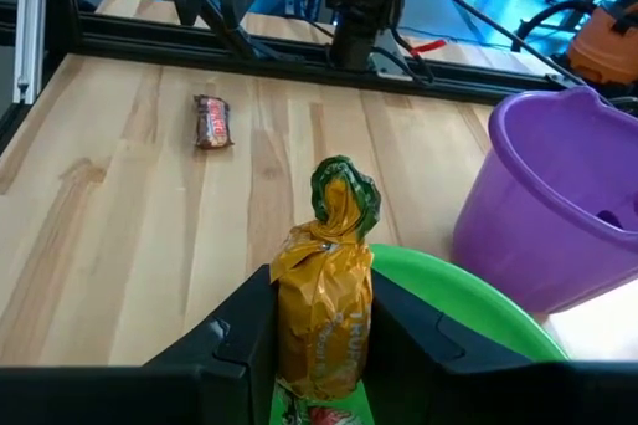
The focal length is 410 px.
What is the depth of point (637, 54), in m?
2.319
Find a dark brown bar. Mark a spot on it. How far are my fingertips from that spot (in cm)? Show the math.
Where the fingertips would meet: pixel (323, 285), depth: about 10.9 cm
Dark brown bar: pixel (212, 119), depth: about 42.1 cm
Ahead = object depth - fingertip depth = 42.1 - 10.9 = 31.2 cm
Right of the fingertips: about -8.5 cm
Down from the fingertips: about -11.8 cm
Straight-line distance = sqrt(ahead^2 + right^2 + down^2) = sqrt(31.2^2 + (-8.5)^2 + (-11.8)^2) = 34.4 cm
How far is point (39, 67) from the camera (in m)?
0.437
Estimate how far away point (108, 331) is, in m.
0.280
